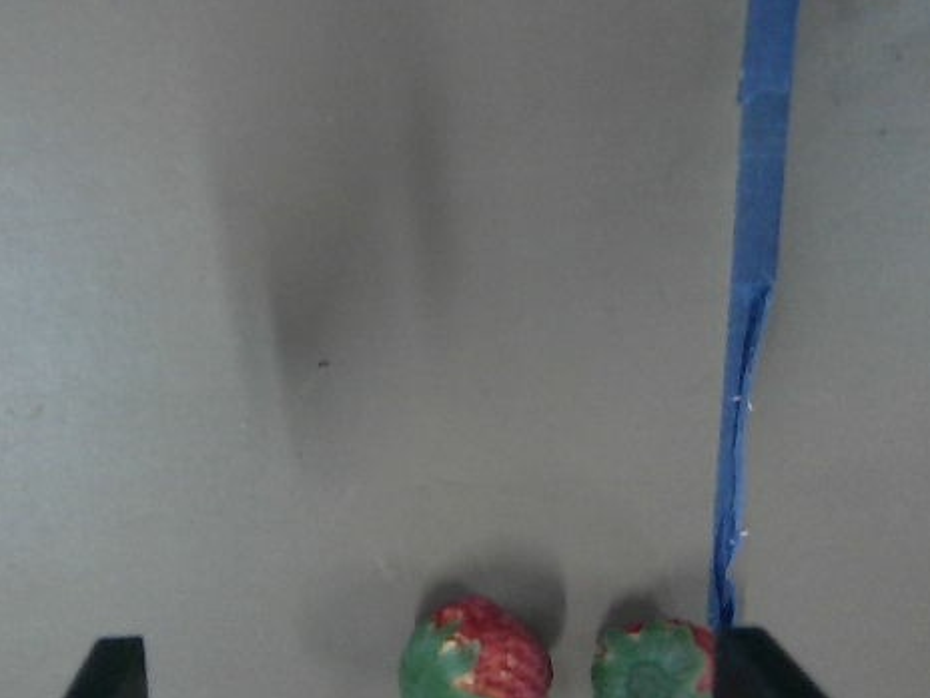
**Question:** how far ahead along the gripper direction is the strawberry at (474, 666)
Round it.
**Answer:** Approximately 3 cm.

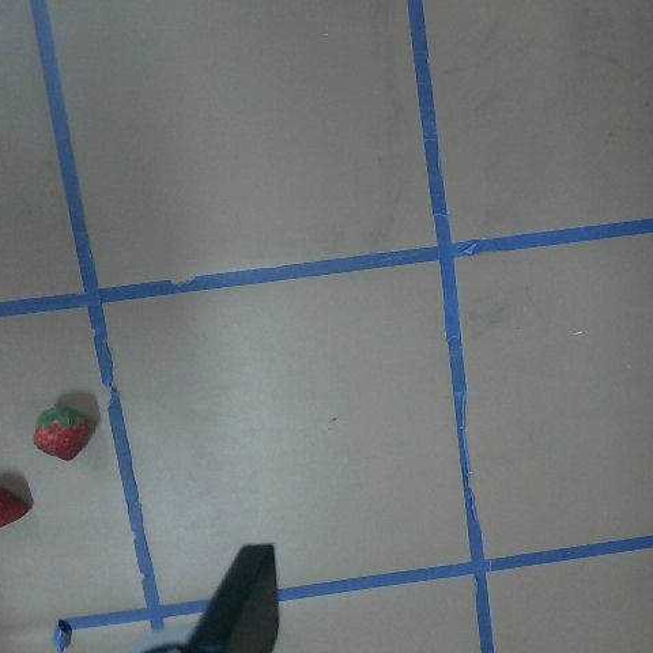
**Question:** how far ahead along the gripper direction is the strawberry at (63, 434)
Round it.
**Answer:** Approximately 25 cm.

